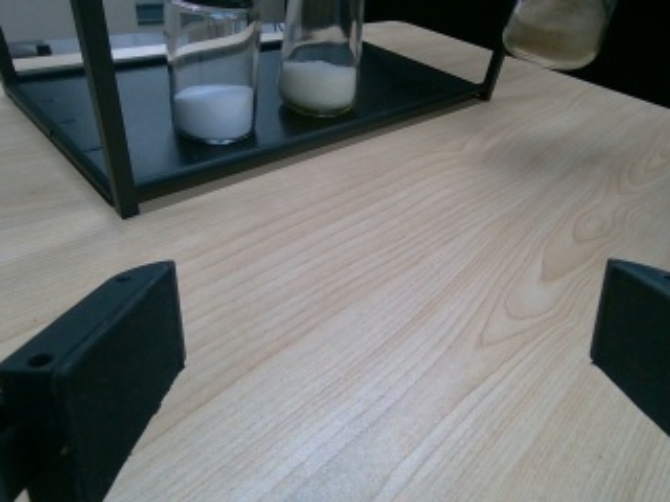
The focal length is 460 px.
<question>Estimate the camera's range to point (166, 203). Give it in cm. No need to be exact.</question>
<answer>about 28cm</answer>
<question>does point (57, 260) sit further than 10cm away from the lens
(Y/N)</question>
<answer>Y</answer>
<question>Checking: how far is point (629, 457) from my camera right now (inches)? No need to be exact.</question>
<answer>about 7in</answer>
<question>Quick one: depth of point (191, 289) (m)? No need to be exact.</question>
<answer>about 0.23m</answer>
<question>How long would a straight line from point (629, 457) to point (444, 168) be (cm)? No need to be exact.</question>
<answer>about 24cm</answer>
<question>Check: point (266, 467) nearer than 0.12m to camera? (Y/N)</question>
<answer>N</answer>
